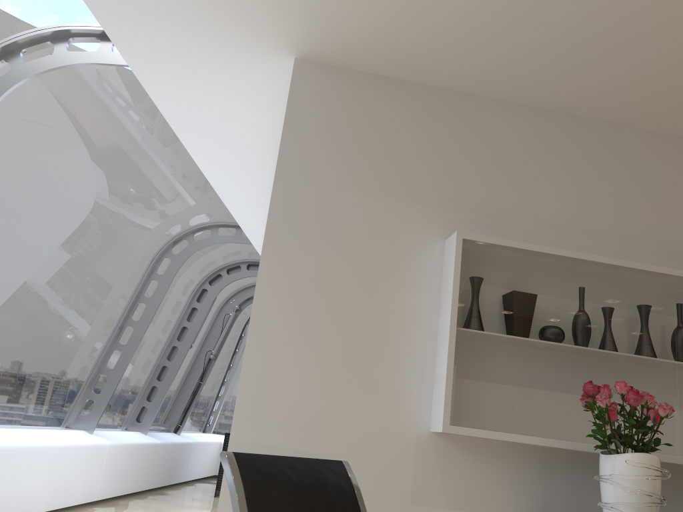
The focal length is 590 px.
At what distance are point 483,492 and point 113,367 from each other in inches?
215

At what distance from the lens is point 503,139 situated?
3.17 meters

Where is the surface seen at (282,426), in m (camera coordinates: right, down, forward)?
(-0.26, 0.75, 2.60)

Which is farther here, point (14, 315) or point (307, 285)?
point (14, 315)

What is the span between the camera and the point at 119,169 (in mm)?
5336

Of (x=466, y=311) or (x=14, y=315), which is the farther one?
(x=14, y=315)

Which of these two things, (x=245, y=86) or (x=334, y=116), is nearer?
(x=334, y=116)

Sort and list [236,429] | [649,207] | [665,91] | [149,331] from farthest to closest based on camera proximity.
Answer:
[149,331] > [649,207] > [665,91] > [236,429]

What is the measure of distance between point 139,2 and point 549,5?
1.88 meters

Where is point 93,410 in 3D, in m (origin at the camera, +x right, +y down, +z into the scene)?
(-2.72, 1.70, 6.49)

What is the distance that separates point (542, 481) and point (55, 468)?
4520 millimetres

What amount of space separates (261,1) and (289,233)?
1078 mm

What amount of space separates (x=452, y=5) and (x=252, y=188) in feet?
8.82

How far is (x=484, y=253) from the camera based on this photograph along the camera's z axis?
279 centimetres

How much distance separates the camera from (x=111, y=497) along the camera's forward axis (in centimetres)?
657

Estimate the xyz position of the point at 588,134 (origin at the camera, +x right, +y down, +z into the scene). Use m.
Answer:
(1.36, -0.67, 3.27)

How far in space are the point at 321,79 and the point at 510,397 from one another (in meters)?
1.83

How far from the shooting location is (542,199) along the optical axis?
3112 mm

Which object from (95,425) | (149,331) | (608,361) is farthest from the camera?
(149,331)

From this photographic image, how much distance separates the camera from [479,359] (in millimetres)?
2651

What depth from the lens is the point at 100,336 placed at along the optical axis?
6439mm

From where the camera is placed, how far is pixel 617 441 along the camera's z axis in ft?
7.51

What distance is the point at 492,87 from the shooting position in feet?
10.3
